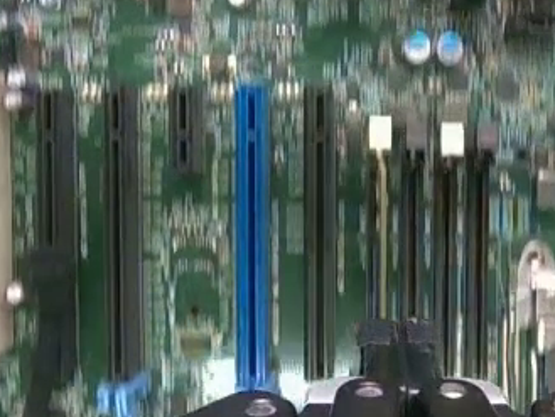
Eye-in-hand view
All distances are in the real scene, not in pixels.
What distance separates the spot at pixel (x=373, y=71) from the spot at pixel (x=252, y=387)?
~4.1 in
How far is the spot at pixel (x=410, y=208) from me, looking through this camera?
~8.0 in
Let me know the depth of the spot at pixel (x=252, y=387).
~8.3 in
